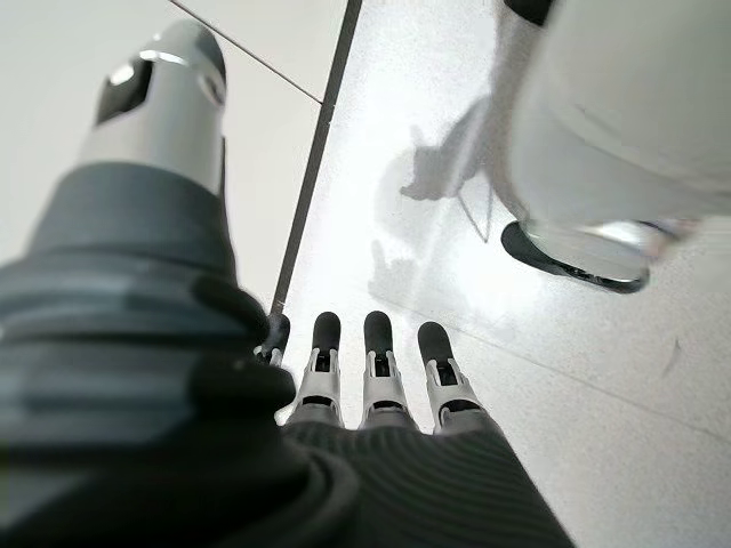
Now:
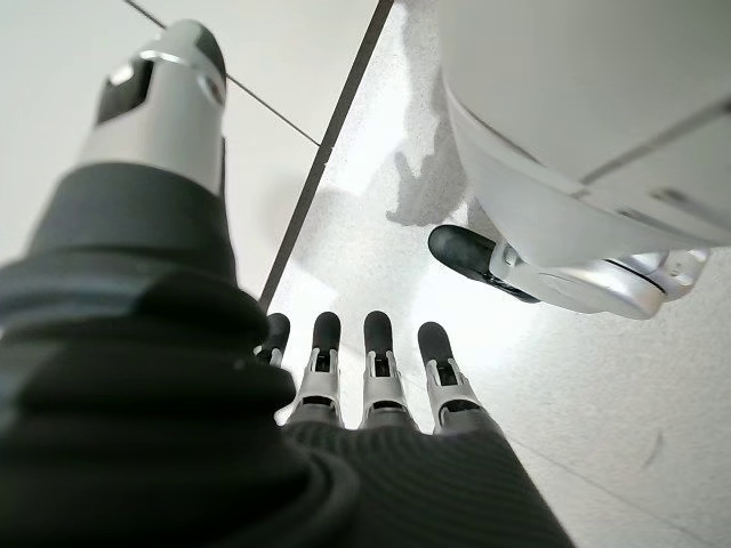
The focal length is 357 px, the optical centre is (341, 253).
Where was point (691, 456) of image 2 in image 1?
[710, 359]
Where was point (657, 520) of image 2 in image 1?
[680, 423]
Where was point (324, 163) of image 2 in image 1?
[329, 122]
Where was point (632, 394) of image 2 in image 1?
[646, 307]
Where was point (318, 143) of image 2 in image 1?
[319, 100]
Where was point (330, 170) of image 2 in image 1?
[335, 129]
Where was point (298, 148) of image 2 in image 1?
[301, 106]
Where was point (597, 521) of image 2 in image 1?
[621, 429]
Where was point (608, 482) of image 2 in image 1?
[628, 392]
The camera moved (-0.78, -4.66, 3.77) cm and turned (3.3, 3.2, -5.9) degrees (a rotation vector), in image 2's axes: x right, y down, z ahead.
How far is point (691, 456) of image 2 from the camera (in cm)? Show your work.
Match in image 1: (710, 359)
Lens distortion: too large to triangulate
Depth ≈ 53.1 cm
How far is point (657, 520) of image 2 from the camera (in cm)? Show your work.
Match in image 1: (680, 423)
Lens distortion: too large to triangulate
Depth ≈ 54.3 cm
